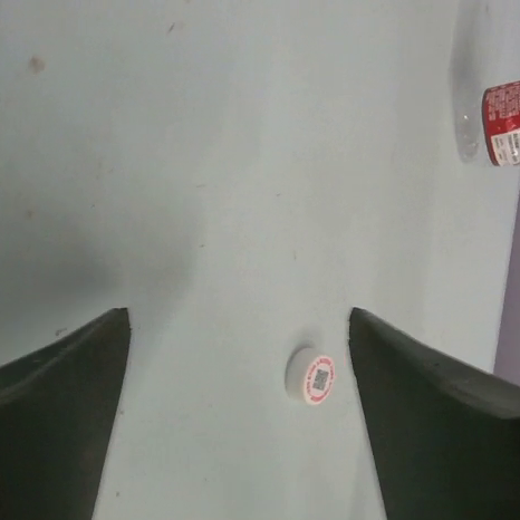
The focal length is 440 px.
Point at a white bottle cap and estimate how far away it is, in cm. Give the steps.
Position in the image: (311, 368)
Endpoints: (299, 401), (319, 353)
Span in the image = √((319 - 299)² + (401 - 353)²) = 52 px
Physical span ≈ 2.8 cm
Depth = focal length × physical span / span in the image = 440 × 2.8 / 52 = 23.7 cm
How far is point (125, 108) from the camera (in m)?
0.16
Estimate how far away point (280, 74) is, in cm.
20.9
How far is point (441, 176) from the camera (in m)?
0.35
